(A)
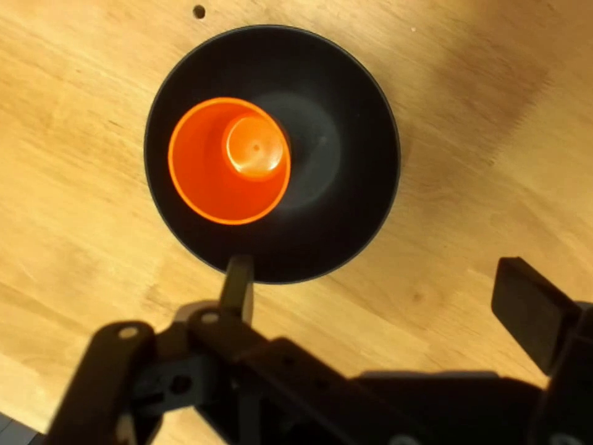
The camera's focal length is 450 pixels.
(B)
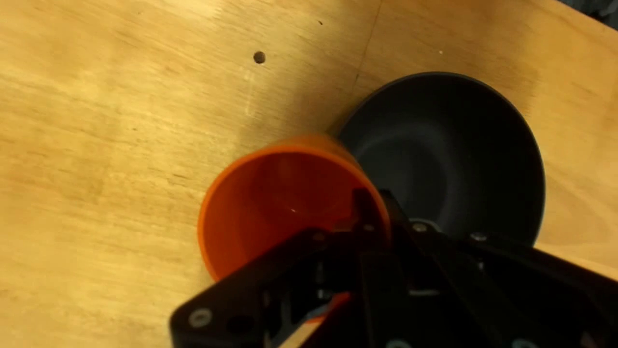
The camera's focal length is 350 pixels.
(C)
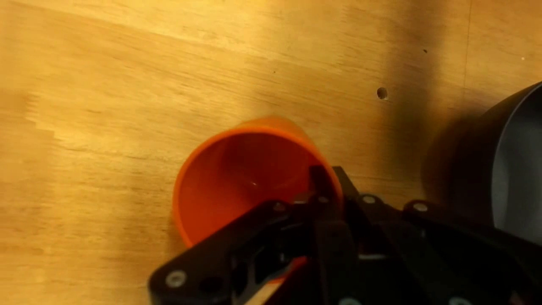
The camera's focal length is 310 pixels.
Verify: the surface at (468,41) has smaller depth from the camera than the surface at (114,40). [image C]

no

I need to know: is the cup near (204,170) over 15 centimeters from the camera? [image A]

yes

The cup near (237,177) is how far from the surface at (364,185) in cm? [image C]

10.2 centimeters

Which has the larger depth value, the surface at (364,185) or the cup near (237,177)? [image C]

the surface at (364,185)

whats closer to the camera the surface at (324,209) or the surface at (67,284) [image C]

the surface at (324,209)

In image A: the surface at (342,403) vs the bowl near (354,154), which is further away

the bowl near (354,154)

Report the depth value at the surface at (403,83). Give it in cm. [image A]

33.6 centimeters

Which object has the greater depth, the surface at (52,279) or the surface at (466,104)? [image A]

the surface at (52,279)

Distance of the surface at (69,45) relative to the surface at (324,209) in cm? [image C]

19.6 centimeters

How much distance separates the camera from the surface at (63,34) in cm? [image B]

25.7 centimeters

